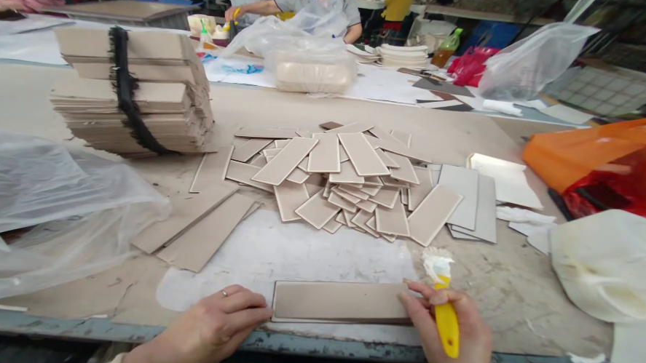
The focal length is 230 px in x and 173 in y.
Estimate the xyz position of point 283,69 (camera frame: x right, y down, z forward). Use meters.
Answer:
(-0.138, -0.500, 0.760)

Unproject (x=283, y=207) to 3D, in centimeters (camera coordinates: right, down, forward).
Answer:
(-7.4, 6.3, 40.4)

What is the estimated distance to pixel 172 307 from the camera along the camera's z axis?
27.7 centimetres

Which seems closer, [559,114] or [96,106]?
[96,106]

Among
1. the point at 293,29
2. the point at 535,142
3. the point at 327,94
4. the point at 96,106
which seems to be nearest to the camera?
the point at 96,106

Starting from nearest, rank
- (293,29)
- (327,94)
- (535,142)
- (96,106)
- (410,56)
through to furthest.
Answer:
(96,106), (535,142), (327,94), (293,29), (410,56)

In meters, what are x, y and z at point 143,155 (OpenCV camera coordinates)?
(-0.399, -0.077, 0.472)

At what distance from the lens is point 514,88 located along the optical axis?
1.01 meters

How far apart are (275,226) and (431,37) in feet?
7.86

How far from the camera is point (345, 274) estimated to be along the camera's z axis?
1.157 ft

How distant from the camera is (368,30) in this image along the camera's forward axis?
394.1cm

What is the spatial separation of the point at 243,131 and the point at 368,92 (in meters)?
0.60

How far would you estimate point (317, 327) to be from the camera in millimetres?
290

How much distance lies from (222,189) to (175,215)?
0.327ft

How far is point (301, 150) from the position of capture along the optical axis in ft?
1.57

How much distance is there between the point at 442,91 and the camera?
1050 millimetres

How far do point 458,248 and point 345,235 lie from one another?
0.21 meters

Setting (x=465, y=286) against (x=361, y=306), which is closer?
(x=361, y=306)

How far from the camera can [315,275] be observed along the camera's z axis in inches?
13.48

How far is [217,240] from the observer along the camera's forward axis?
0.35m

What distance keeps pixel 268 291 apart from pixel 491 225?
1.476ft

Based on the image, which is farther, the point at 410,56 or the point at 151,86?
the point at 410,56

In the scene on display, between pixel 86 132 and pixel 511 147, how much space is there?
106.0 cm
